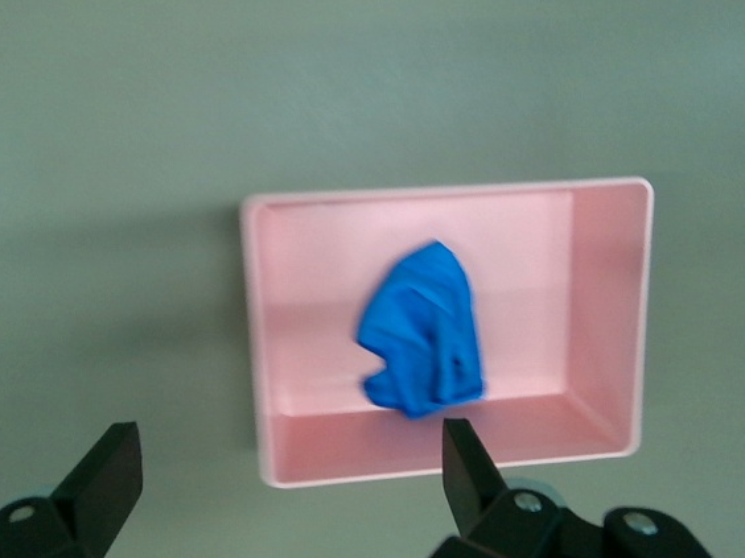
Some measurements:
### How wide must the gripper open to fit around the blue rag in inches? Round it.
Best guess: 4 inches.

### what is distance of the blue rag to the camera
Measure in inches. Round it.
Its depth is about 19 inches.

